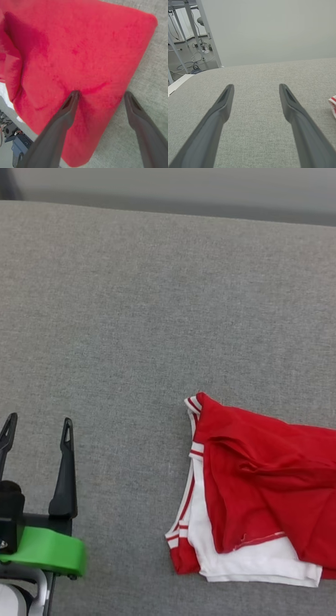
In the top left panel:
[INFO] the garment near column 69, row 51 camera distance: 12.2 centimetres
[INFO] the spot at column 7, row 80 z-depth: 15.0 centimetres
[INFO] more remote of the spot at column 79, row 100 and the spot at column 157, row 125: The spot at column 79, row 100
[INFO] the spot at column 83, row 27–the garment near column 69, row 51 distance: 2.8 centimetres
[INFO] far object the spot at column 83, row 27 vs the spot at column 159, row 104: The spot at column 83, row 27
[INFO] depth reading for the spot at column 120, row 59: 9.7 centimetres
